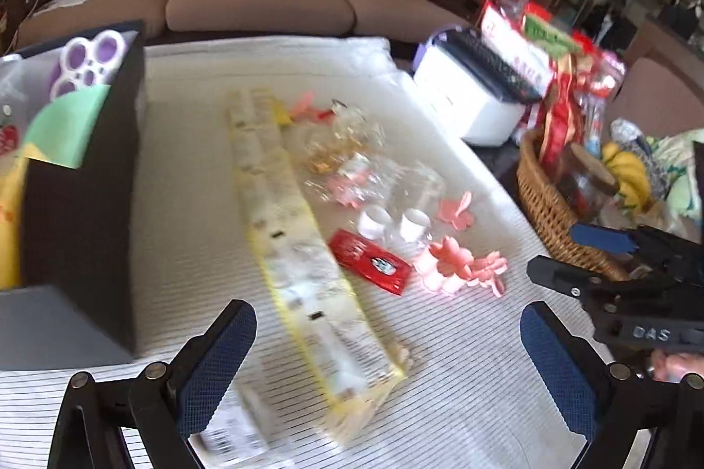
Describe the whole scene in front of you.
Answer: A table with a pale, striped cover holds a long strip of yellow-edged packaging, a red packet, pink flower-shaped pieces and some clear plastic wrapping. A dark box stands on the left, and a basket with bananas and colourful packages is on the right. Brown cushioned seating is visible behind the table.
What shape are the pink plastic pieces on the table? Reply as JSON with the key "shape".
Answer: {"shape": "flower"}
Estimate the physical length of the red sachet at 371,261 from the picture. In cm, please. Format: JSON
Answer: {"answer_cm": 7.8}
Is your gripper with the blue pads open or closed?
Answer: It is open.
The object at 440,446 and the red sachet at 371,261: which one is nearer to the camera? Format: JSON
Answer: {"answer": "object at 440,446"}
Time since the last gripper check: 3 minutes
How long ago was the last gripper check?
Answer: 3 minutes ago
